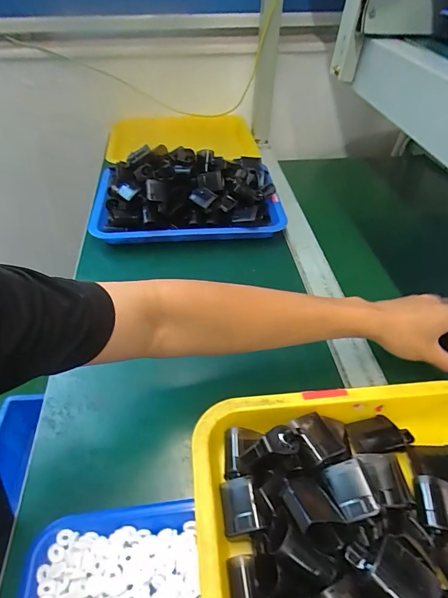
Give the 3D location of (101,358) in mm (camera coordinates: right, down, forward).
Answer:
(-109, 53, 336)

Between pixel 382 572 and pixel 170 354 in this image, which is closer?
pixel 382 572

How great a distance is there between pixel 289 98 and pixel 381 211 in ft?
1.402

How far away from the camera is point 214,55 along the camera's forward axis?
3.096 ft

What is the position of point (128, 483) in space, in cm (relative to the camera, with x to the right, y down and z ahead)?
(-9.5, 18.3, 37.6)

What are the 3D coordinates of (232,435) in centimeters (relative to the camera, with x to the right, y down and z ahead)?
(0.8, 12.4, 34.4)

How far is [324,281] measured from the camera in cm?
58.9

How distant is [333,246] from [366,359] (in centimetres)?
86.4

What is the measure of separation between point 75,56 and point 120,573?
3.074 ft

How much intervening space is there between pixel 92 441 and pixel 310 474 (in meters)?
0.227

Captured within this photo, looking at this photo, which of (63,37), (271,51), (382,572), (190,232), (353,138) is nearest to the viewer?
(382,572)

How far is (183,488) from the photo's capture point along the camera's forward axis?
14.53 inches

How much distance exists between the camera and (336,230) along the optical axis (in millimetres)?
1249

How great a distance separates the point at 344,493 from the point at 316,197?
3.256 feet

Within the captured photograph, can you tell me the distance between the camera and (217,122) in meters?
0.959

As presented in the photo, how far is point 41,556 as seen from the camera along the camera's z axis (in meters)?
0.306

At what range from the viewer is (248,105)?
1.006m

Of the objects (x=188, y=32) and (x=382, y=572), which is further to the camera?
(x=188, y=32)

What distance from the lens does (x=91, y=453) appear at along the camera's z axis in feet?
1.293

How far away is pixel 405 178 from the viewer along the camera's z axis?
1.063 meters

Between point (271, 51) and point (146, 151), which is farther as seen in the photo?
point (271, 51)

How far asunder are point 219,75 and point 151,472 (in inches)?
36.84

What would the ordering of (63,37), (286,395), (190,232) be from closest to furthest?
(286,395) < (190,232) < (63,37)
